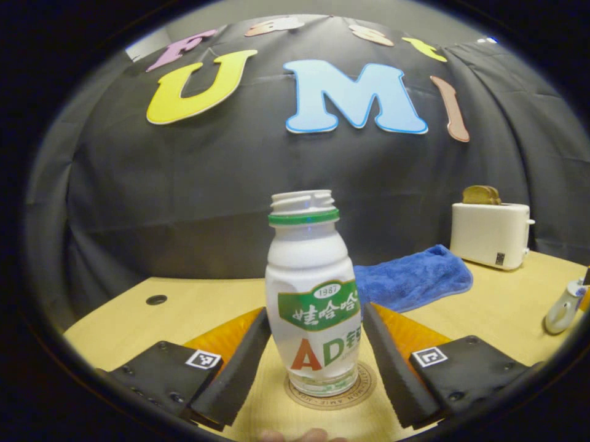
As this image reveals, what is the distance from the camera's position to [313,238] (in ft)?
0.33

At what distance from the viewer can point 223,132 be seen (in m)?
0.41

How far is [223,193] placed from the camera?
0.43 meters

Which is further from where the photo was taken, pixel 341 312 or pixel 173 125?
pixel 173 125

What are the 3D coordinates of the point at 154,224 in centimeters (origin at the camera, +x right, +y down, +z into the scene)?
(-38.5, 0.9, 43.7)

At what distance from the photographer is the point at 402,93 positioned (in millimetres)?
392

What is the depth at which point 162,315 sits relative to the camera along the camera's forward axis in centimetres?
28.1

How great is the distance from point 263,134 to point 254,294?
405 millimetres

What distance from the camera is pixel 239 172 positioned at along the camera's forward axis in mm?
423

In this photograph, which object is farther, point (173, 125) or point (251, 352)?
point (173, 125)

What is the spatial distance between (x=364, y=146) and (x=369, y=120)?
0.291ft

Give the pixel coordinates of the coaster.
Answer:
(336, 402)

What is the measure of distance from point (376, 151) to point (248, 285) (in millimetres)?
475

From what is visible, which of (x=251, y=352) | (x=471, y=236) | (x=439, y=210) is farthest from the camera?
(x=439, y=210)

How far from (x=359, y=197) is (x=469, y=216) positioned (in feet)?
1.00

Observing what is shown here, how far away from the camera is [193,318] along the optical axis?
282 mm

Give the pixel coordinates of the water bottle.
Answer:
(312, 294)

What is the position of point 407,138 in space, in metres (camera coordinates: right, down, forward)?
(0.290, -0.253, 0.415)

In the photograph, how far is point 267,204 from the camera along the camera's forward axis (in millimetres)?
434
